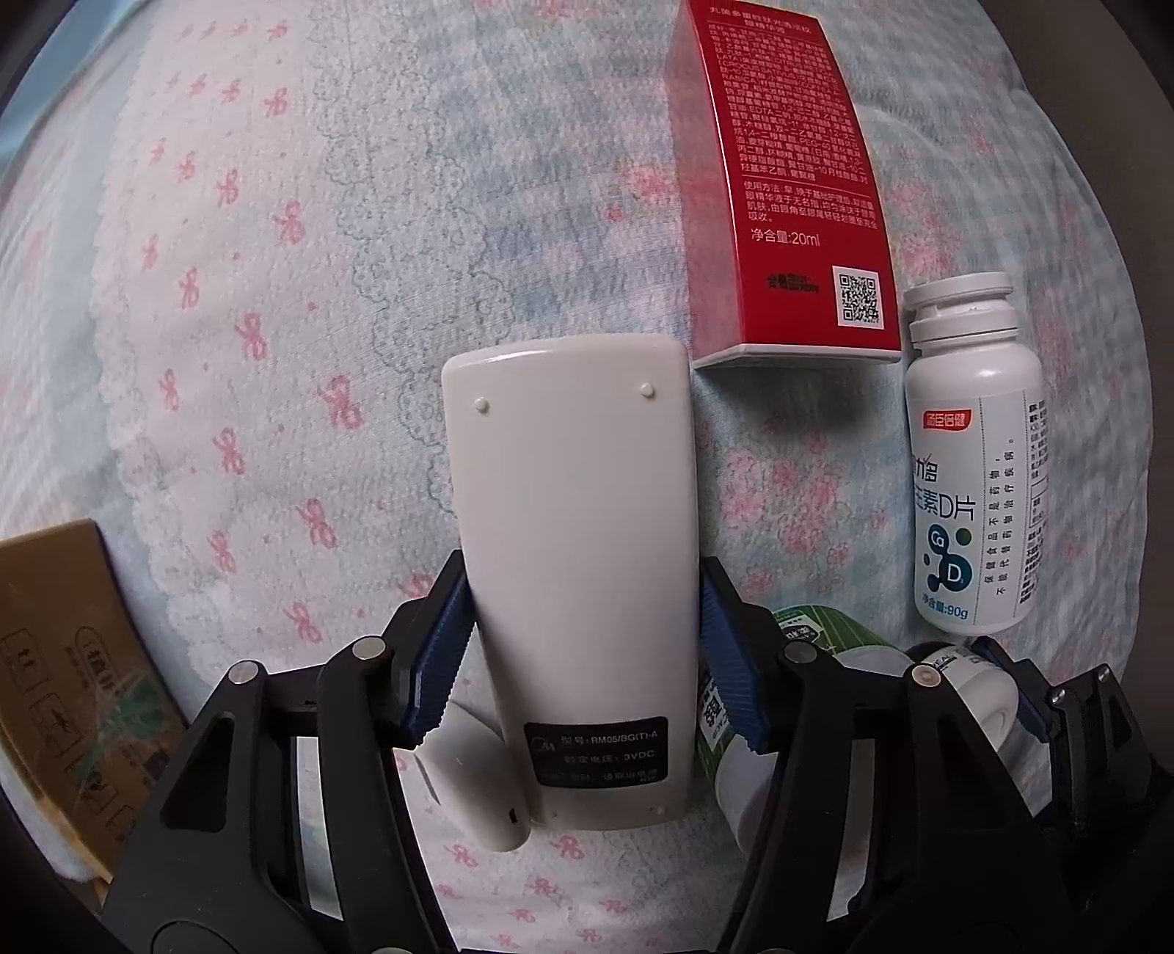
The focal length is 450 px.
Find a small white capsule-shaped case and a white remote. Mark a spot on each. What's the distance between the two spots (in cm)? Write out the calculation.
Small white capsule-shaped case: pixel (478, 786), depth ≈ 11.3 cm
White remote: pixel (580, 551), depth ≈ 10.3 cm
Offset in the image plane ≈ 8.9 cm
Depth offset = 11.3 - 10.3 = 1.0 cm
Straight-line distance = √(offset in the image plane² + depth offset²) = √(8.9² + 1.0²) = 9.0 cm
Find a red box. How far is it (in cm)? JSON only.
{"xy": [786, 184], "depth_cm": 8.9}
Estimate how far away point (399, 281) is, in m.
0.12
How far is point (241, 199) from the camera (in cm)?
11.1
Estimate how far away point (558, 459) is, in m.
0.10
